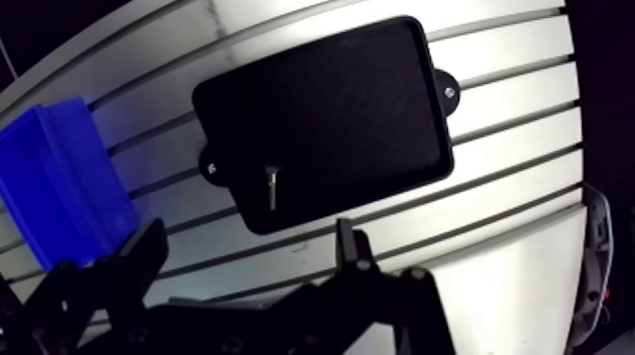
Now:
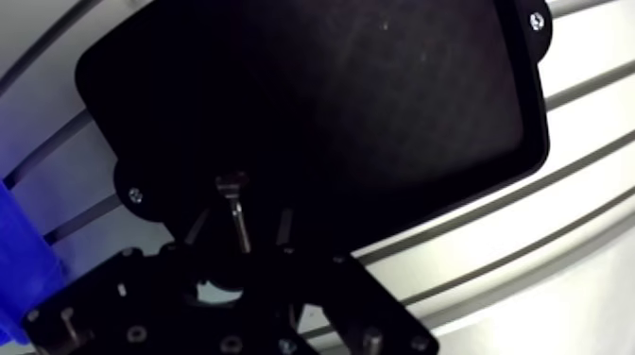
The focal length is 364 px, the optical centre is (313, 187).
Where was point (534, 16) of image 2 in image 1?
[448, 89]
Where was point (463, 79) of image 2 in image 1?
[404, 122]
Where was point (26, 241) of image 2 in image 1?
[118, 193]
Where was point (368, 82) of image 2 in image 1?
[351, 120]
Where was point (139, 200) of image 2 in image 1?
[213, 171]
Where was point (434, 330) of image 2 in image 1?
hidden
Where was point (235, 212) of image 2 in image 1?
[270, 183]
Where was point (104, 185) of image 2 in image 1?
[188, 161]
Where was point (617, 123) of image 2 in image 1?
[513, 154]
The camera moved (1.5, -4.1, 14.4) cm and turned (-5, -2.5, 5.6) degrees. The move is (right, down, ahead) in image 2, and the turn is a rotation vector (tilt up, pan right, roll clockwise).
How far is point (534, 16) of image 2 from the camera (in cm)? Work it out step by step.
Same point in image 1: (448, 89)
Lens distortion: too large to triangulate
Depth by eye ≈ 13.6 cm
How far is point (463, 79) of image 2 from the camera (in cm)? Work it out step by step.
Same point in image 1: (404, 122)
Lens distortion: too large to triangulate
Depth by eye ≈ 15.8 cm
